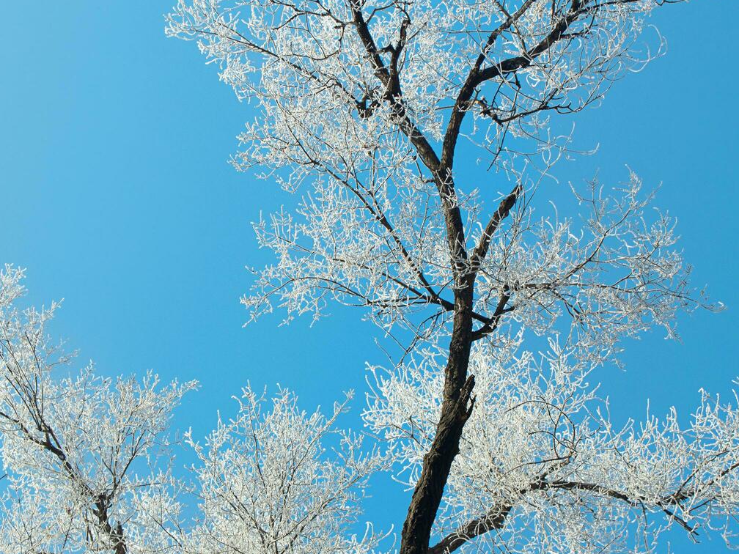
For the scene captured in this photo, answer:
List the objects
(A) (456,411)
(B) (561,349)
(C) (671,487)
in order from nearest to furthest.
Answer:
(A) (456,411)
(C) (671,487)
(B) (561,349)

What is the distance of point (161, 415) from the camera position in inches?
344

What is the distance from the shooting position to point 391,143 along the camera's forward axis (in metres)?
5.63

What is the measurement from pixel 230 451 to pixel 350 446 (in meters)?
0.99

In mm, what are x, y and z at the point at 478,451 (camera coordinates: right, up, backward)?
(843, -1348, -6816)

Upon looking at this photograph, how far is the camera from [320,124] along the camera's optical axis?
5.88 m

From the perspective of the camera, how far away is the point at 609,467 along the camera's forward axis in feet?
20.9

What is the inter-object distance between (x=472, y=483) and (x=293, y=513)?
57.4 inches

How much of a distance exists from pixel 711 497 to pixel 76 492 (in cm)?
527

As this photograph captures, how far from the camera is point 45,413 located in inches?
320

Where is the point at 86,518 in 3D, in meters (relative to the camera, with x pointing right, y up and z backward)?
(-2.48, -2.11, -7.69)

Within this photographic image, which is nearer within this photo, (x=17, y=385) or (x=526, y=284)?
(x=526, y=284)

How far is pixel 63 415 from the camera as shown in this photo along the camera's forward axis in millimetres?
8240

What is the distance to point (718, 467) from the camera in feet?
20.2

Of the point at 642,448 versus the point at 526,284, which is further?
the point at 642,448

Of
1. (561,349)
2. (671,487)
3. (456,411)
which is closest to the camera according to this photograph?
(456,411)

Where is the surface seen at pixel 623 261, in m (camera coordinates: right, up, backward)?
(1.52, 0.09, -5.30)

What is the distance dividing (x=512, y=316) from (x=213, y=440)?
3.07m

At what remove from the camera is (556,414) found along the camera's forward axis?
6.90 m

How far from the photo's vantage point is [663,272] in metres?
5.39

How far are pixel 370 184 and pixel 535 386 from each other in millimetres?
2635

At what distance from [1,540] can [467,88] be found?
5.69m

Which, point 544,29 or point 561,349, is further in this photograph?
point 561,349
